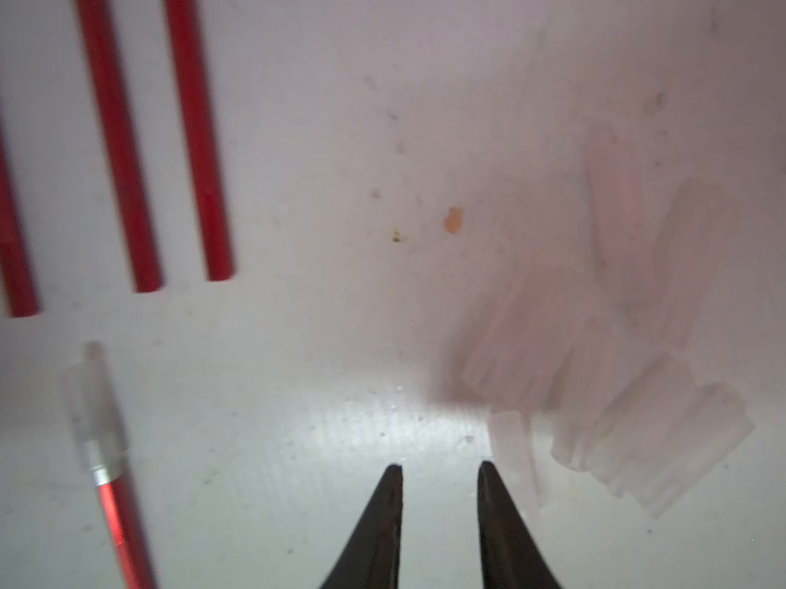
**Question:** What's the straight-line gap from fingertip to the translucent protective cap located at (96, 426)? Measure in cm.
**Answer:** 16.7 centimeters.

